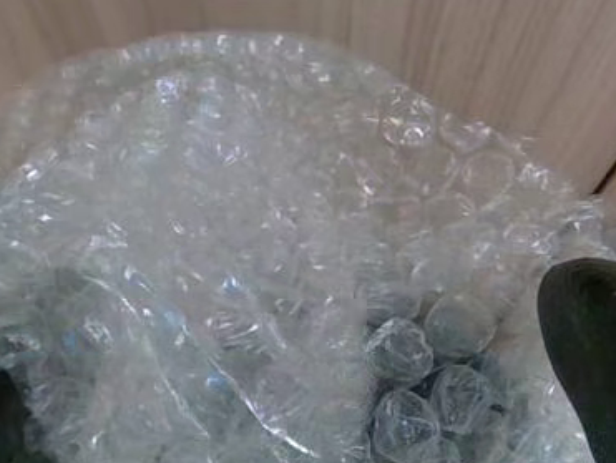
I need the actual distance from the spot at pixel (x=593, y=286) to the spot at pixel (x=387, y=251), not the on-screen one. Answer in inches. Looks like 2.0 inches.
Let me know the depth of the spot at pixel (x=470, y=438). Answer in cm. Somewhere near 11.9 centimeters.
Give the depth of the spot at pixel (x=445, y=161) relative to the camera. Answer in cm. Roughly 14.3 centimeters from the viewpoint.
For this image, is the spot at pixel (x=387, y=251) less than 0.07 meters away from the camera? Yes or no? No.
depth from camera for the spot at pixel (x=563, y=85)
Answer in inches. Somewhere near 11.7 inches.
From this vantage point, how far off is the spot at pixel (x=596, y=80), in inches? About 11.4 inches.
